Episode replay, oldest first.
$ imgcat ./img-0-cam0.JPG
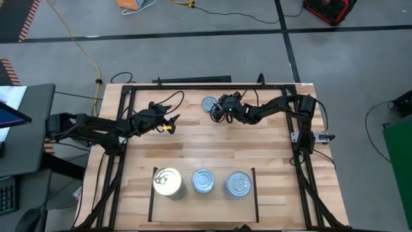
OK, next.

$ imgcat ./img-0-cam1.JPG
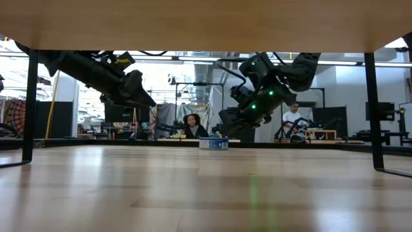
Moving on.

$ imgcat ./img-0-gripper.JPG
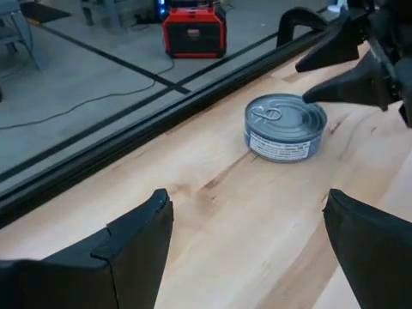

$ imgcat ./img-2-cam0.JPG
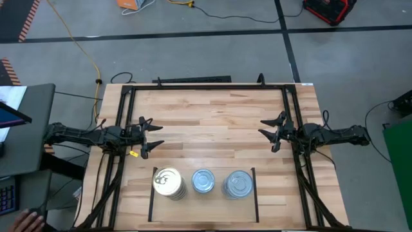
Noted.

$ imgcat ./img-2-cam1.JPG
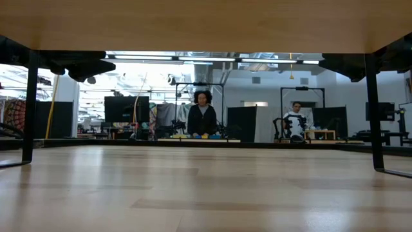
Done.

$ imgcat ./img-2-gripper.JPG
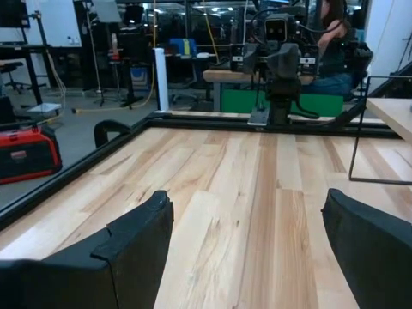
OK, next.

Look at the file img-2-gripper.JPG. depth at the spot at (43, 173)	2.280 meters
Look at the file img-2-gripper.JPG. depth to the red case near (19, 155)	2.172 meters
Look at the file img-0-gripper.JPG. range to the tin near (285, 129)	0.285 meters
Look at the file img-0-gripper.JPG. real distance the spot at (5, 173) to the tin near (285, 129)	1.819 meters
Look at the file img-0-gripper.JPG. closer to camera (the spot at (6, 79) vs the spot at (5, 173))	the spot at (5, 173)
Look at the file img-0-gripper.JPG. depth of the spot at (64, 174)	0.279 meters
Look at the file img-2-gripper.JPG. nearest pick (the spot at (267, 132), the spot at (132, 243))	the spot at (132, 243)
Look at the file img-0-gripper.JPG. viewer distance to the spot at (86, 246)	0.065 meters
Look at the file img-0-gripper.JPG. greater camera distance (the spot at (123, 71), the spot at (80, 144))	the spot at (123, 71)
